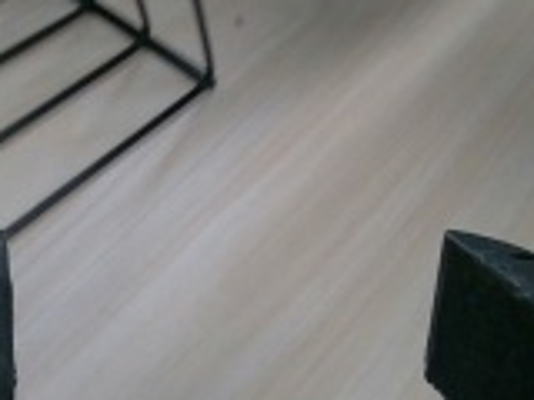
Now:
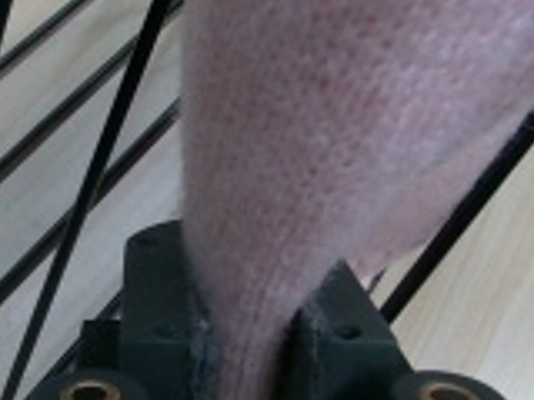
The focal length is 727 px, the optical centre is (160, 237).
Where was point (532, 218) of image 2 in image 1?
[271, 144]
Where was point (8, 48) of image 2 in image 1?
out of view
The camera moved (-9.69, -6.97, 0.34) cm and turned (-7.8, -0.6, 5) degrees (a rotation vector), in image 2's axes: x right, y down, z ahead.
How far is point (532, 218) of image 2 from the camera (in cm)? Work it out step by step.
In image 1: (271, 144)
Lens distortion: small
With the camera's turn undone = (271, 144) rotated by (7.8, 0.6, -5) degrees = (269, 31)
Parallax in x = 269 − 532 = -263 px
Pixels from centre = 269 − 160 = 109 px
Depth = (focal length × move right − pixels from centre × move ahead) ÷ parallax = (727 × (-9.69) − 109 × 0.34) ÷ (-263) = (-7044.63 − 37.06) ÷ (-263) = -7081.69 ÷ (-263) = 26.9 cm
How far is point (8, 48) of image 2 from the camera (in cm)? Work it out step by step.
In image 1: out of view, so can't triangulate
Depth ≈ 28.5 cm
